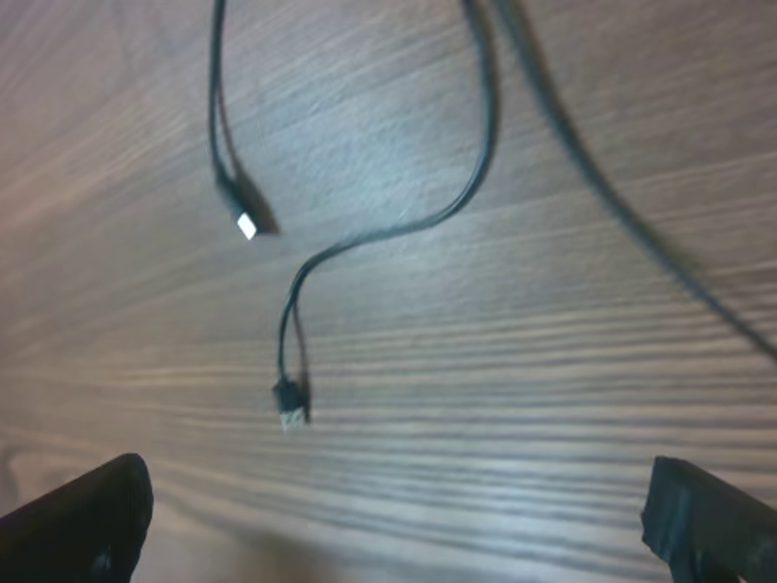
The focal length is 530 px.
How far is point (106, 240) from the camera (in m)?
0.38
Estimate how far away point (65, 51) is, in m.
0.36
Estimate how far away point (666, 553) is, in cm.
9.0
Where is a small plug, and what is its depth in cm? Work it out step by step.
Pixel: (290, 397)
Edge pixels: (286, 377), (297, 426)
Apparent span = sqrt((297 - 286)^2 + (426 - 377)^2) = 50 px
True span: about 3.0 cm
Distance from the camera = focal length * true span / apparent span = 530 * 3.0 / 50 = 31.8 cm
